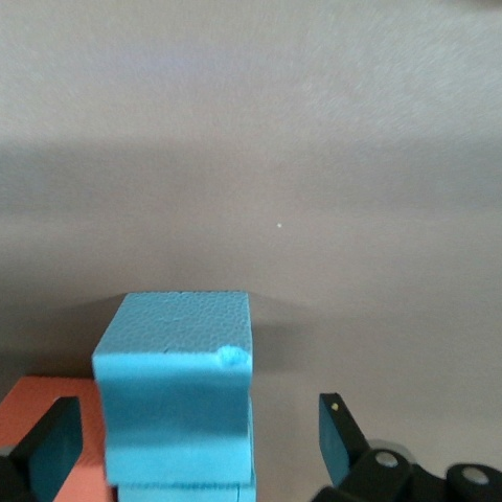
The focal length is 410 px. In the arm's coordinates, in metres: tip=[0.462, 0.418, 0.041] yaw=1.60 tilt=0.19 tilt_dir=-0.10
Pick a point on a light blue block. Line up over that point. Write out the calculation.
Light blue block: pixel (173, 387)
Going straight down, the gripper lands at: (201, 399)
Offset right in the image ≈ -0.008 m
Offset up in the image ≈ 0.020 m
Image right, in the arm's axes = (cos(yaw), sin(yaw)) = (cos(1.60), sin(1.60)) = (-0.029, 1.000)
Image up, in the arm's axes = (-sin(yaw), cos(yaw)) = (-1.000, -0.029)
Move = offset right × image right + offset up × image up = -0.008 × (-0.029, 1.000) + 0.020 × (-1.000, -0.029) = (-0.020, -0.009) m
Target = tip + move = (0.462, 0.418) + (-0.020, -0.009) = (0.442, 0.409) m
Length of the move = √((-0.020)² + (-0.009)²) = 0.022 m
Lined up before moving (within 0.02 m)? 0.022 ≥ 0.02, so no
